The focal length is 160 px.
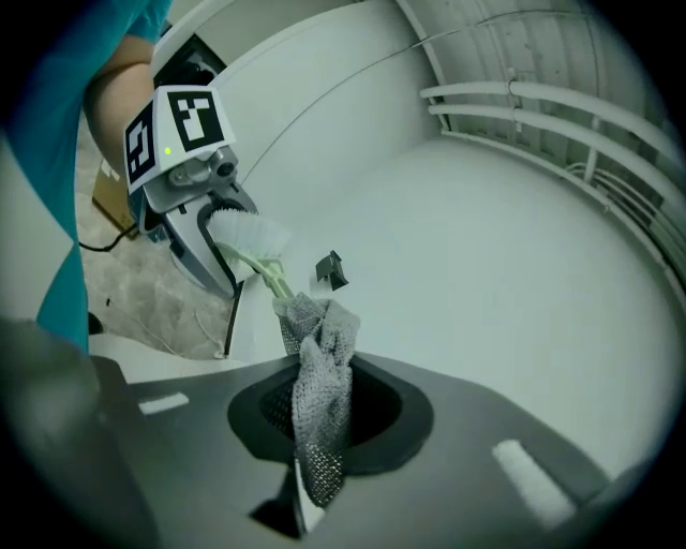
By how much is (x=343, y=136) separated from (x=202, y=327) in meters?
1.94

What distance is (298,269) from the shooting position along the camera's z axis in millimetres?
1082

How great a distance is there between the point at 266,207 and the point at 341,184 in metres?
0.80

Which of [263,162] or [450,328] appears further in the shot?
[263,162]

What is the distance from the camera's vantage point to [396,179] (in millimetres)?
1129

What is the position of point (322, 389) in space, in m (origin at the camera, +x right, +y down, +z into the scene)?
(-0.009, 0.057, 0.067)

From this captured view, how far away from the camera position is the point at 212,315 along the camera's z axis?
3.445 feet

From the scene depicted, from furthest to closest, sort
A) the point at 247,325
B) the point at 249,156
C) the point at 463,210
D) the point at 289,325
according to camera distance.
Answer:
the point at 249,156 → the point at 247,325 → the point at 463,210 → the point at 289,325

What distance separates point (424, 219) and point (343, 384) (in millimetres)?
905

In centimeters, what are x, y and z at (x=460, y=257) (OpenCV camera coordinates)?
(49.7, -5.3, 57.8)

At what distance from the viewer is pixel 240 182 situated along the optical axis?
1297mm

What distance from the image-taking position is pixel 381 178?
124.4cm

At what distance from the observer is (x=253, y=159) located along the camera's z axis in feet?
3.89

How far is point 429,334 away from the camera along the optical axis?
0.50 m

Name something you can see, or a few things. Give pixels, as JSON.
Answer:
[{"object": "grey mesh cloth", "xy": [318, 387]}, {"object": "green handle", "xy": [269, 273]}]

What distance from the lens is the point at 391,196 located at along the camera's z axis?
1031mm

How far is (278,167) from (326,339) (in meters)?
1.66
